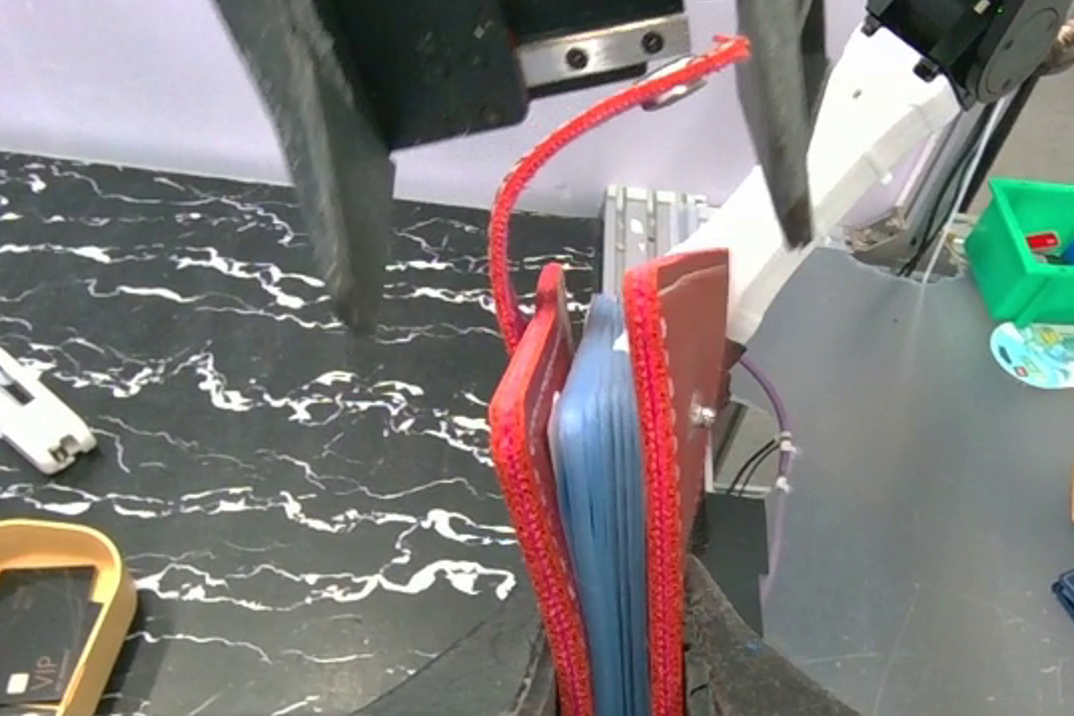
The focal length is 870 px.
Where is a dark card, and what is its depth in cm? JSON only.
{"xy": [44, 615], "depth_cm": 50.7}
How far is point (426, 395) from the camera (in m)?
0.659
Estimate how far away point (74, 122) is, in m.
0.759
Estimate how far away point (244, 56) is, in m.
0.169
